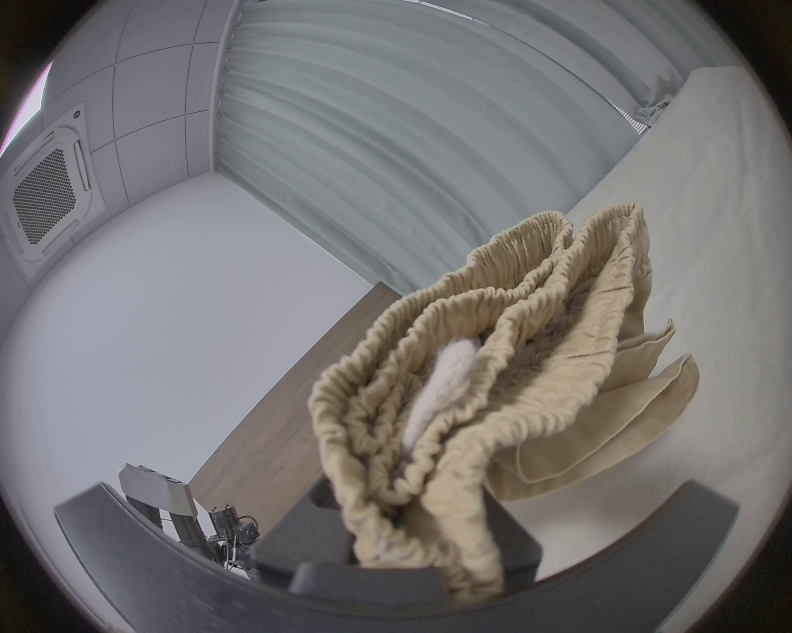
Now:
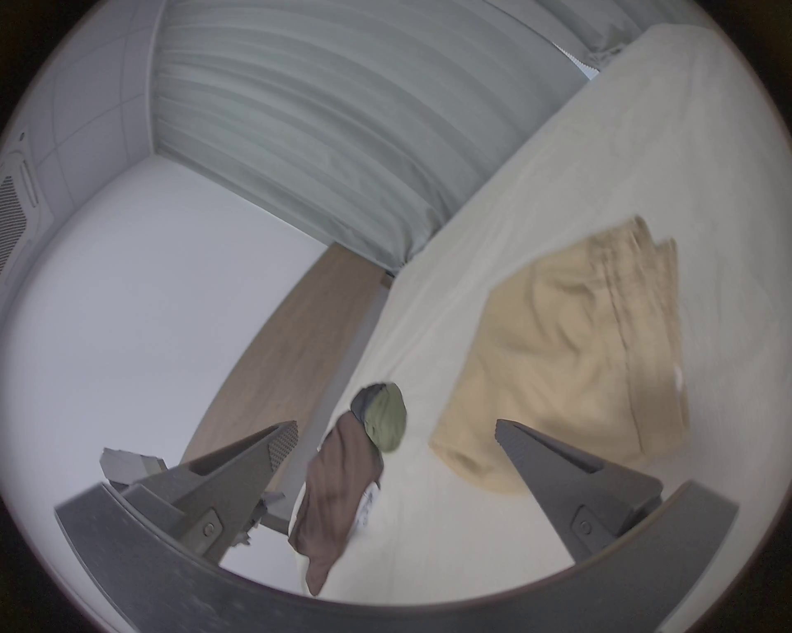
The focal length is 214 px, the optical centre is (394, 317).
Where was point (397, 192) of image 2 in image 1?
[449, 241]
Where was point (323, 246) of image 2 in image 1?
[369, 285]
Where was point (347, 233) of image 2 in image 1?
[394, 276]
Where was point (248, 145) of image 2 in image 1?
[306, 178]
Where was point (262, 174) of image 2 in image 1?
[317, 207]
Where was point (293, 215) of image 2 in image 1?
[343, 251]
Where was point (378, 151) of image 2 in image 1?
[433, 200]
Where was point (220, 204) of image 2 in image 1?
[273, 230]
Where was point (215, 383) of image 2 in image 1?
[245, 406]
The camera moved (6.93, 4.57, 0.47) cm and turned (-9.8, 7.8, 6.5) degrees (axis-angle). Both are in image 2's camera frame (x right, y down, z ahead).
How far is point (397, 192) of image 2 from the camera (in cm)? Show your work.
In image 1: (449, 241)
Lens distortion: too large to triangulate
Estimated depth ≈ 97.1 cm
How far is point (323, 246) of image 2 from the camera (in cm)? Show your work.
In image 1: (369, 285)
Lens distortion: small
Without the rotation = (369, 285) rotated by (9.8, -7.8, -6.5) degrees = (331, 250)
Disparity in x = 331 − 323 = 8 px, too small to triangulate
Estimated depth ≈ 132.4 cm
